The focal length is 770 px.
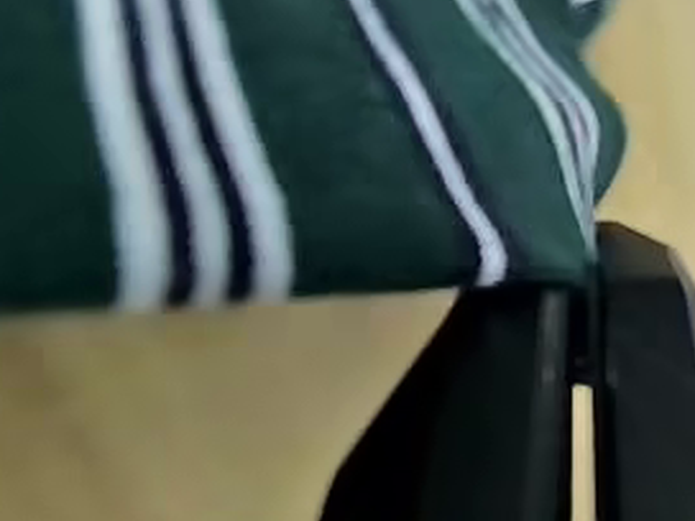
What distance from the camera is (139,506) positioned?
0.102 m

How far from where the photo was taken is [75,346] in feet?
0.310

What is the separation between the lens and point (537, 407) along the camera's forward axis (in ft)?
0.213

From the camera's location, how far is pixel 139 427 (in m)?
0.100

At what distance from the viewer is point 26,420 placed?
95 mm

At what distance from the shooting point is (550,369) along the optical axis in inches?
2.68

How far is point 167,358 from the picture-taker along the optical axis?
97mm

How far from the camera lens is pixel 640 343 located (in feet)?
0.216
